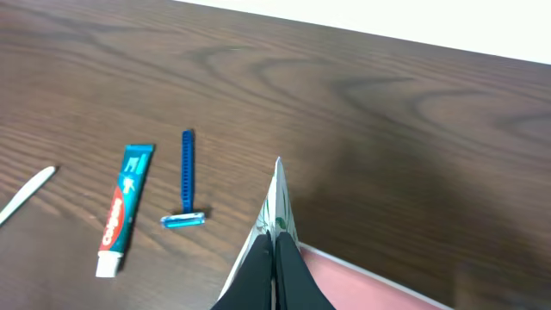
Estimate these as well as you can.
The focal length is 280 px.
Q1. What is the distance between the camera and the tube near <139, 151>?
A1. approximately 32.9 cm

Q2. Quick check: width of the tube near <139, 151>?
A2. approximately 2.4 cm

